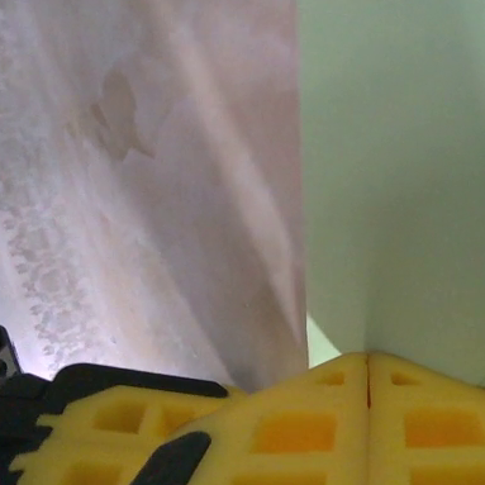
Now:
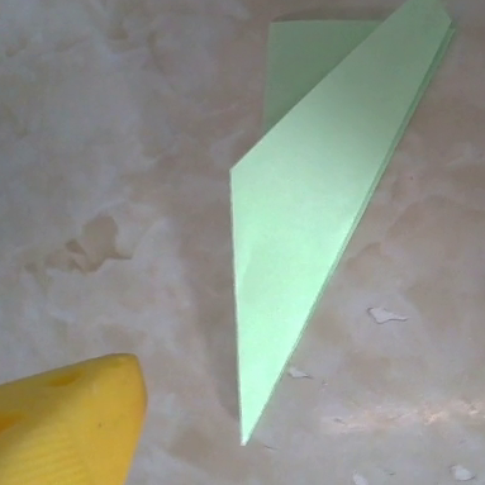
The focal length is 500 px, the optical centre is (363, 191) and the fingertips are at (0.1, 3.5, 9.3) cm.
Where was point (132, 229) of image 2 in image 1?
[150, 109]
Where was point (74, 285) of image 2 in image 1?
[106, 172]
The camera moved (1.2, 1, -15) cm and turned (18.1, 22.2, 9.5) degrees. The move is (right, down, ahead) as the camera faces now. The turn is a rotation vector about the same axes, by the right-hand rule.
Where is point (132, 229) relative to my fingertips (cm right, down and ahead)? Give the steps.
In image 1: (150, 109)
Lens distortion: small
Corrected for the turn = (150, 109) rotated by (-18.1, -22.2, -9.5) degrees = (-147, 338)
Disparity in x = -147 − 132 = -279 px
Pixels from centre = -147 − 363 = -510 px
Depth = (focal length × move right − pixels from centre × move ahead) / disparity = (500 × 1.2 − (-510) × (-15)) / (-279) = (600 − 7650) / (-279) = -7050 / (-279) = 25.3 cm
Right of the camera = (x − centre x) × depth / focal length = (132 − 363) × 25.3 / 500 = -11.7 cm
Down from the camera = (y − centre y) × depth / focal length = (229 − 191) × 25.3 / 500 = 1.9 cm
Offset = (right, down, depth) − fingertips = (-11.7, 1.9, 25.3) − (0.1, 3.5, 9.3) = (-11.8, -1.6, 16.0) cm
Between the fingers? no
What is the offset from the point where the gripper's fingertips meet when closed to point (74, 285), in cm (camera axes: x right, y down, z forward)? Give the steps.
In image 1: (106, 172)
Lens distortion: small
Corrected for the turn = (106, 172) rotated by (-18.1, -22.2, -9.5) degrees = (-237, 445)
Disparity in x = -237 − 74 = -311 px
Pixels from centre = -237 − 363 = -600 px
Depth = (focal length × move right − pixels from centre × move ahead) / disparity = (500 × 1.2 − (-600) × (-15)) / (-311) = (600 − 9000) / (-311) = -8400 / (-311) = 27.0 cm
Right of the camera ≈ -15.8 cm
Down from the camera ≈ 5.1 cm
Offset = (right, down, depth) − fingertips = (-15.8, 5.1, 27.0) − (0.1, 3.5, 9.3) = (-15.9, 1.6, 17.7) cm
Between the fingers? no
